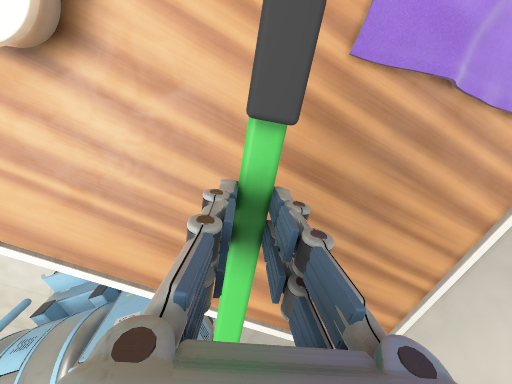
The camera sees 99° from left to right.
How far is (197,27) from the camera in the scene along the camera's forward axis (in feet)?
0.698

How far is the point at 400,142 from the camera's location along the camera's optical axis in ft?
0.874

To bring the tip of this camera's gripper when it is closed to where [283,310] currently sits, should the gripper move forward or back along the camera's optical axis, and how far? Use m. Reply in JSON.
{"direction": "back", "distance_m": 0.036}

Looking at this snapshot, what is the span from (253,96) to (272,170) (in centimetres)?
4.8

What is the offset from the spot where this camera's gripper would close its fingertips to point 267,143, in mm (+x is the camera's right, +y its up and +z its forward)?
(11, 53, -10)

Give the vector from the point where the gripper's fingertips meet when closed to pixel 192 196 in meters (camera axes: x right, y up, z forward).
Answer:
(-0.077, 0.017, 0.128)

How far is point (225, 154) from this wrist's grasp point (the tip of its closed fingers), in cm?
13.5

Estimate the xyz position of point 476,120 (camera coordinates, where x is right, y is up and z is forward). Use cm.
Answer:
(26.7, 8.6, 26.2)

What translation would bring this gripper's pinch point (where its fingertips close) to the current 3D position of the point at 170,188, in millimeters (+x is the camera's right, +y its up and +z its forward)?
(-103, 27, 123)

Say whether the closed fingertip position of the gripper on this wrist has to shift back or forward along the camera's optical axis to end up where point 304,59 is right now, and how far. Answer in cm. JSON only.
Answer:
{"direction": "back", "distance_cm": 3.8}

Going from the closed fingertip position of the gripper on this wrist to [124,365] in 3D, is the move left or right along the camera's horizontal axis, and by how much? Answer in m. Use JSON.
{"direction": "left", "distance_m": 0.020}

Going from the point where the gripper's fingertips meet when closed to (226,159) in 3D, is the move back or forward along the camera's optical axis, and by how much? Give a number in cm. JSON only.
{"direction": "forward", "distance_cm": 11.4}

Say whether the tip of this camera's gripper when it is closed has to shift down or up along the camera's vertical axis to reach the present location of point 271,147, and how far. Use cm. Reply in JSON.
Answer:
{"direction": "up", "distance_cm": 5.1}

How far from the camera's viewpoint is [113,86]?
0.226m

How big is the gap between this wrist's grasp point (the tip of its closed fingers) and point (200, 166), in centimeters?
14.2

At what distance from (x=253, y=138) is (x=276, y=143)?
15mm

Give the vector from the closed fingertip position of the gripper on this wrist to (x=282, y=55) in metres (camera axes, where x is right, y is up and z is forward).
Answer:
(0.017, 0.090, -0.039)

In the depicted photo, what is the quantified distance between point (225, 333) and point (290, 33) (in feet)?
0.743

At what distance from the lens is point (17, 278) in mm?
1170

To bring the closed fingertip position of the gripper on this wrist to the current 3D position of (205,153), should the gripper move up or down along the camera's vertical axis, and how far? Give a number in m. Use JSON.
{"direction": "up", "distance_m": 0.068}
